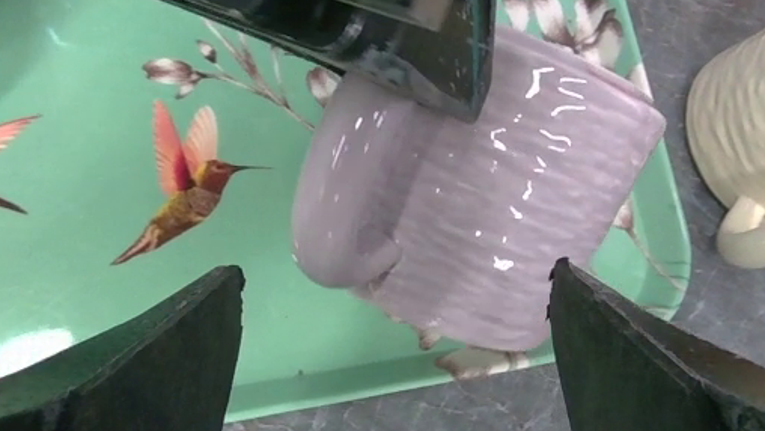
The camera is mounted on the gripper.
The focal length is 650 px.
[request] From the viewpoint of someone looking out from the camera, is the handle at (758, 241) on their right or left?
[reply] right
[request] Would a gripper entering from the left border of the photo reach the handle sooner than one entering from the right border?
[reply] no
